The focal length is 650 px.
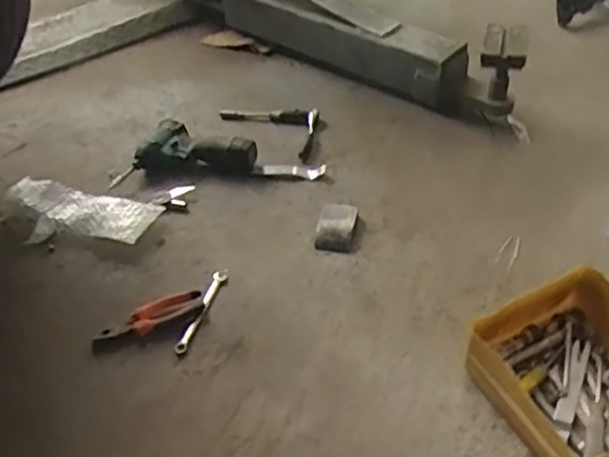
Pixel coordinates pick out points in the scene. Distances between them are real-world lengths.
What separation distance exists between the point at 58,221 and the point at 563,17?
126.3 cm

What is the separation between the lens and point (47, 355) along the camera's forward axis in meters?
0.91

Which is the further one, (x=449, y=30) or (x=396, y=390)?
(x=449, y=30)

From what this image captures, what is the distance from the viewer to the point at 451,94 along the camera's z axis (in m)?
1.27

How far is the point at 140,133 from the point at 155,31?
20.11 inches

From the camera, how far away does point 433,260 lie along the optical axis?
999 mm

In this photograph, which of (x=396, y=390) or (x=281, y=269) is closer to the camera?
(x=396, y=390)

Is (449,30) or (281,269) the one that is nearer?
(281,269)

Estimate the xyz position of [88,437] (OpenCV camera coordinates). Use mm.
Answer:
(-264, 256, 809)

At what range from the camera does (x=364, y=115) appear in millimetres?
1336

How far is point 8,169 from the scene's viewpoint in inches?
50.43

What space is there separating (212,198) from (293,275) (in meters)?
0.24

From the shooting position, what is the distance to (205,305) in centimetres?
95.0

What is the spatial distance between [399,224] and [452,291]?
0.18 metres

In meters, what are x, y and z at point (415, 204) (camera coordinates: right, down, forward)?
(0.194, -0.042, 1.128)

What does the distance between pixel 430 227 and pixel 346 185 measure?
167 millimetres

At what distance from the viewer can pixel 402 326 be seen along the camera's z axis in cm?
91.7

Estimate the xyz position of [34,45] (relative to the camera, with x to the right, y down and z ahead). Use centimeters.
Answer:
(-63.7, -43.3, 156.5)

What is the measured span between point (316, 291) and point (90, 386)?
0.34 m

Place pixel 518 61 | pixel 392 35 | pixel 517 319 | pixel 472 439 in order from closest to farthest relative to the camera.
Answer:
pixel 472 439 → pixel 517 319 → pixel 518 61 → pixel 392 35

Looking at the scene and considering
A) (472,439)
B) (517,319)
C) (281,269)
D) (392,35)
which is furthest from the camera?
(392,35)

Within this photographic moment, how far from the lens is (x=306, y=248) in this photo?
3.382ft

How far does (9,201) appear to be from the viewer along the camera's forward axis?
113.2 centimetres
